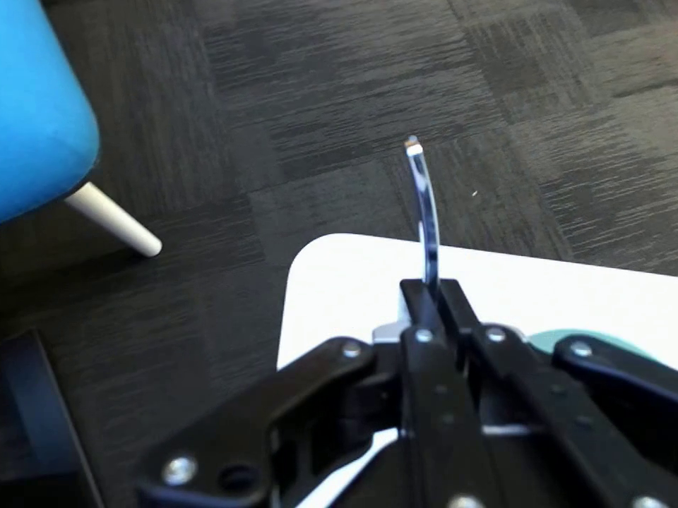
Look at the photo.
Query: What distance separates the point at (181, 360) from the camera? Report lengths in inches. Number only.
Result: 39.7
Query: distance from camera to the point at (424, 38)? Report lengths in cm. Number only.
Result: 130.9
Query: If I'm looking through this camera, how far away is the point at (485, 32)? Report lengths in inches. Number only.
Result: 52.3
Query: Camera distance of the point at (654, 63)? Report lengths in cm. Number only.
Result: 132.5
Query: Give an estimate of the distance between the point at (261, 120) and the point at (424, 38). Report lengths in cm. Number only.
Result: 46.9
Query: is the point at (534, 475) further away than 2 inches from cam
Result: Yes
